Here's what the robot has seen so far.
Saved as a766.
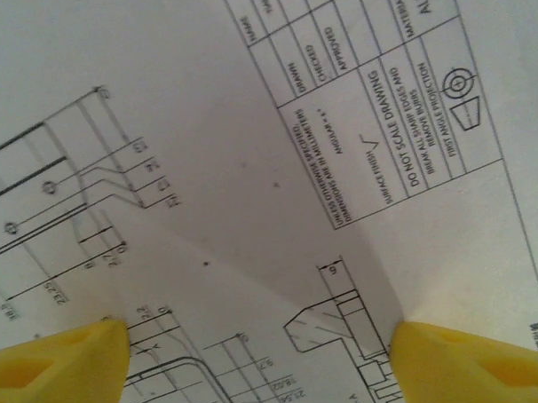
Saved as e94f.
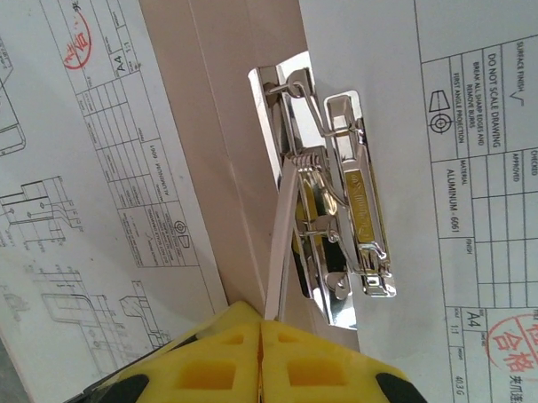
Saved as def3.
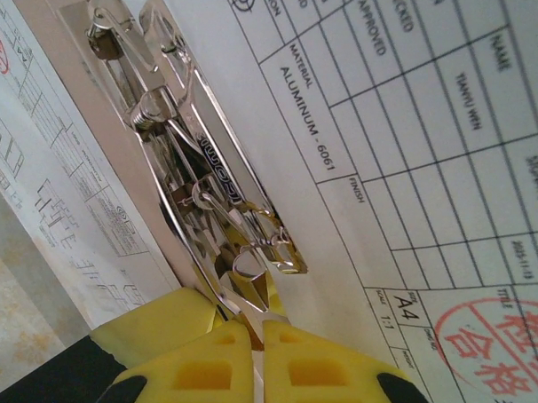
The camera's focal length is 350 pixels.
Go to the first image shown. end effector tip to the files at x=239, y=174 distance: 45 millimeters
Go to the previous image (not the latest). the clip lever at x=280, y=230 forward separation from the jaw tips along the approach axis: 32 millimeters
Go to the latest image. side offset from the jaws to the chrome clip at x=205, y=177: 15 millimeters to the left
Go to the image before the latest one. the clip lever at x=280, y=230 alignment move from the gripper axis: 6 millimeters to the right and 15 millimeters up
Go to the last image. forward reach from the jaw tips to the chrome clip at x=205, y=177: 17 millimeters
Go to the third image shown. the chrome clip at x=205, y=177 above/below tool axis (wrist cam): 39 millimeters up
